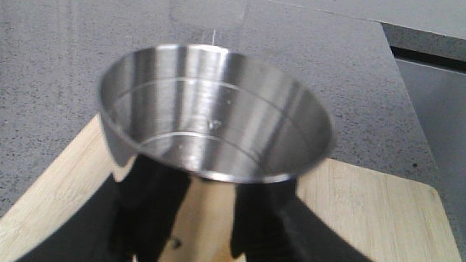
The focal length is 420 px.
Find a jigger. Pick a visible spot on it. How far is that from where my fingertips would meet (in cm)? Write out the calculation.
Where the fingertips would meet: at (192, 188), depth ≈ 11.6 cm
Jigger: at (207, 127), depth ≈ 10.5 cm
Forward = object depth − fingertip depth = 10.5 − 11.6 = -1.1 cm
Right of the fingertips ≈ 0.4 cm
Down from the fingertips ≈ -1.9 cm
Straight-line distance = √(forward² + right² + down²) = √((-1.1)² + 0.4² + (-1.9)²) = 2.2 cm
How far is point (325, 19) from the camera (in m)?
0.709
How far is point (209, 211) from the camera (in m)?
0.069
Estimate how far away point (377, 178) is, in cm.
32.9
